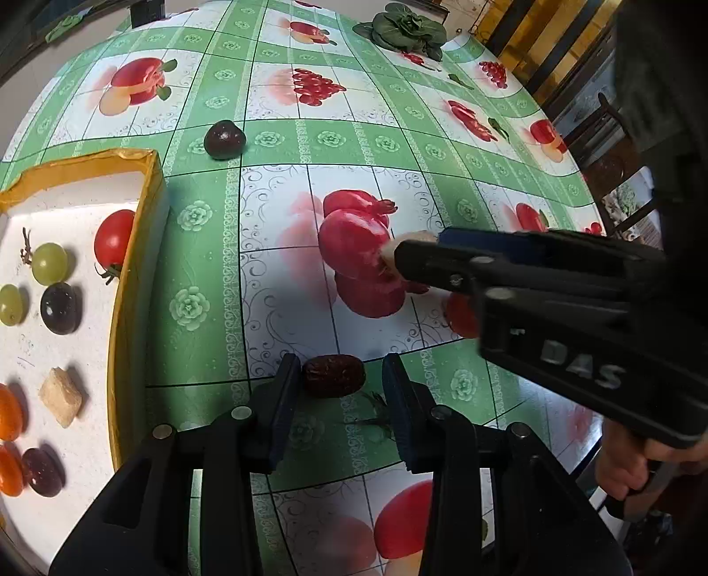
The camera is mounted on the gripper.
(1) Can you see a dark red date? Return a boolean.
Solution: True
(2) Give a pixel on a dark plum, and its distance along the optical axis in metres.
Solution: (224, 139), 0.15 m
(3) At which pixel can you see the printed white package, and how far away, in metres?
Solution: Not in frame.
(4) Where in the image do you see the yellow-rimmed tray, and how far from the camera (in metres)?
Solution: (132, 283), 0.09 m
